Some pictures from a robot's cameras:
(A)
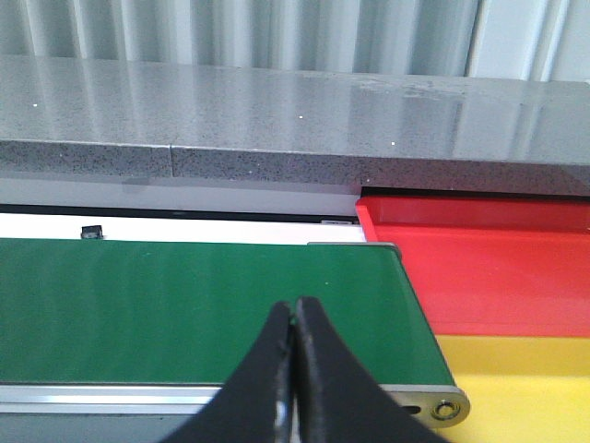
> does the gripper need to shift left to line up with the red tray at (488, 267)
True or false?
false
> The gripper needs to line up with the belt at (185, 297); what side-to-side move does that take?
Approximately 0.078 m left.
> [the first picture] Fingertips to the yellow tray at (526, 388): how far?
roughly 0.294 m
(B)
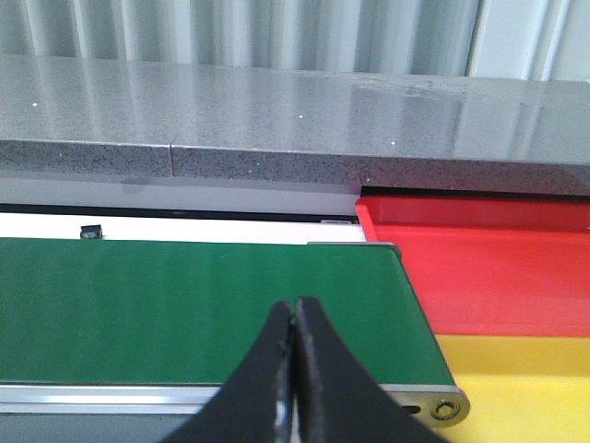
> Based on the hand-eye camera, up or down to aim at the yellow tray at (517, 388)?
Head down to aim at the yellow tray at (517, 388).
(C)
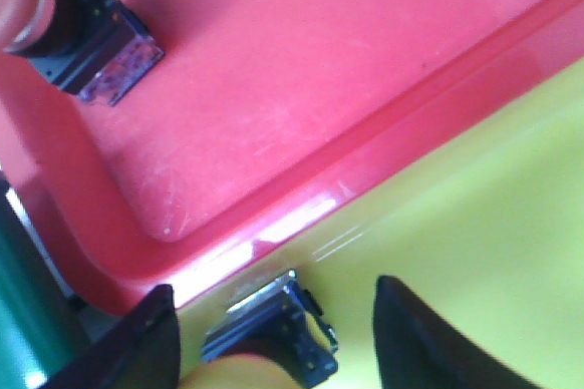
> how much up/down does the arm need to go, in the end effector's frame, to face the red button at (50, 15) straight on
Just 0.066 m up.
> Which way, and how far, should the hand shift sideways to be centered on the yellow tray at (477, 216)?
0.070 m right, more or less.
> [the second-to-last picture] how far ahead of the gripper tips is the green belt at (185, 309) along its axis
That'd be 0.160 m.
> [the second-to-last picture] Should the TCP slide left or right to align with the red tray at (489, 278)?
It's right for the red tray at (489, 278).
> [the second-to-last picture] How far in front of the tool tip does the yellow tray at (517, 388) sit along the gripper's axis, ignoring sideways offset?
Something like 0.171 m.
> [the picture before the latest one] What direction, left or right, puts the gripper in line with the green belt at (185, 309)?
Left for the green belt at (185, 309).
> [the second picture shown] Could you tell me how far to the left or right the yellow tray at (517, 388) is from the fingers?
Around 0.160 m right.
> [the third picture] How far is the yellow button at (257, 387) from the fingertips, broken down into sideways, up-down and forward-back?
0.006 m left, 0.008 m down and 0.013 m back from the fingertips.
